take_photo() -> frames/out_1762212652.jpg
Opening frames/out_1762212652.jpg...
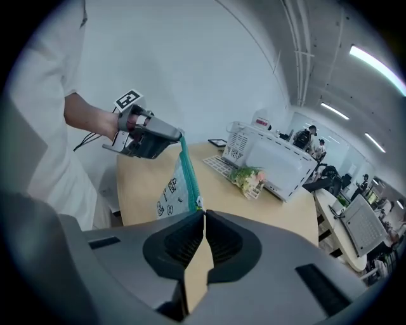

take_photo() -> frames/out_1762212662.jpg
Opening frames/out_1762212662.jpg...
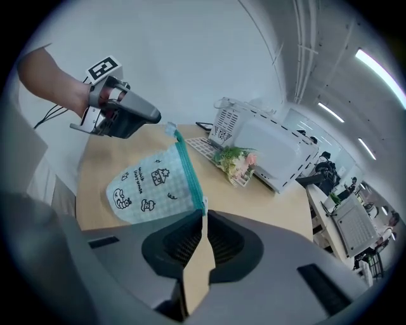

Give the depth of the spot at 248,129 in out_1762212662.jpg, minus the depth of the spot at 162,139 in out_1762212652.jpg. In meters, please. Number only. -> 0.138
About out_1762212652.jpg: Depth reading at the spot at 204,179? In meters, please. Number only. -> 0.438
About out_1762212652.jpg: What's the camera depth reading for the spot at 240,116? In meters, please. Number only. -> 1.246
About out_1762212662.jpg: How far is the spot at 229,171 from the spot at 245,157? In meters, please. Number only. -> 0.076
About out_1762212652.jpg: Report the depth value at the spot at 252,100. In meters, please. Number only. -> 1.223
